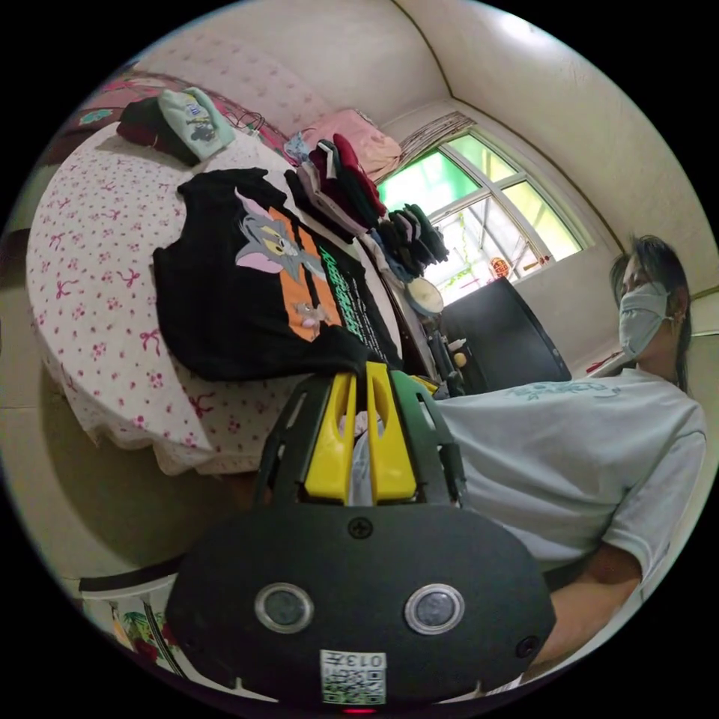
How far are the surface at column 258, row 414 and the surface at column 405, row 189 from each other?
2.830 m
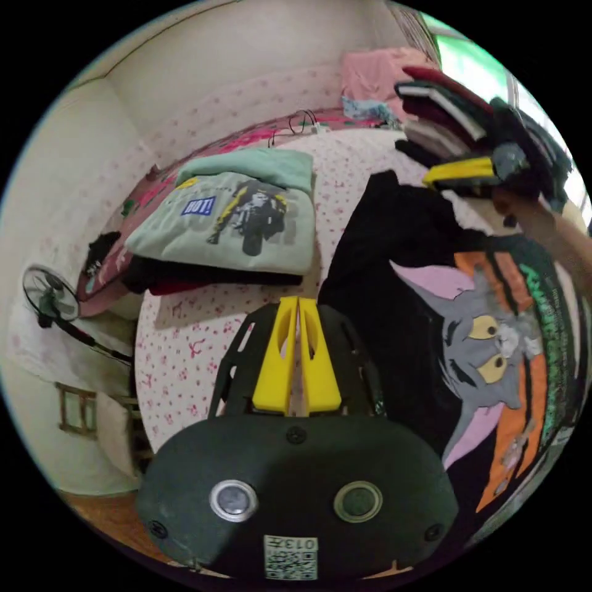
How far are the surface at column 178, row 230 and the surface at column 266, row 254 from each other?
0.115 m
